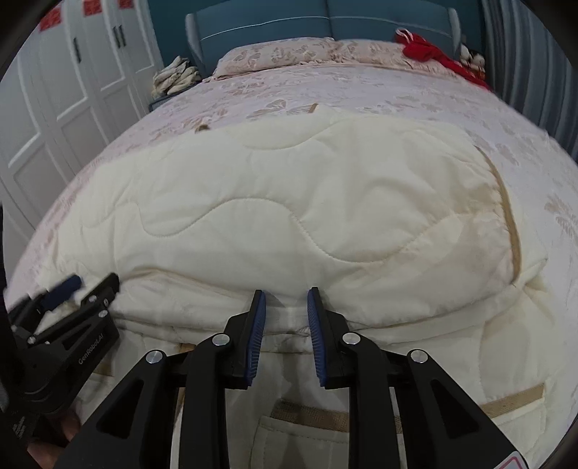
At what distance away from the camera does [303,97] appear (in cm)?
41.6

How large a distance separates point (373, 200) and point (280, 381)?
111mm

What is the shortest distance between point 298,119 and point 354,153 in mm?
52

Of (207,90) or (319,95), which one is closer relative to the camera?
(319,95)

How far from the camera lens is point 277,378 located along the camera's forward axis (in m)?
0.105

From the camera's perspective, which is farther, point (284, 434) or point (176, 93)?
point (176, 93)

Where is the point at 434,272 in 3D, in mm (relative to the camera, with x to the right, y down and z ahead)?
(75, 15, 98)

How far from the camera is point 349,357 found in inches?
2.69

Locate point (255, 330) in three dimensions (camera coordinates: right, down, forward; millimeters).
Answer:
(-14, 36, 86)

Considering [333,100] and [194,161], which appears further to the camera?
[333,100]

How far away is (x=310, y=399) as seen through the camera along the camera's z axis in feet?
0.312

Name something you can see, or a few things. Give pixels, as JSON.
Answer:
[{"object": "pocket", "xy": [307, 436]}]

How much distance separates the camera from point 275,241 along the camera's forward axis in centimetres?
12.0

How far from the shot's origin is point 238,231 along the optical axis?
0.412 feet

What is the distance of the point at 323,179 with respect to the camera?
12.6 centimetres

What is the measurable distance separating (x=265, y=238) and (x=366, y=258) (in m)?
0.055

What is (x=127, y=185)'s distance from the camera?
0.170 metres

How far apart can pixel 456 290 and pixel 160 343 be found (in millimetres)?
185
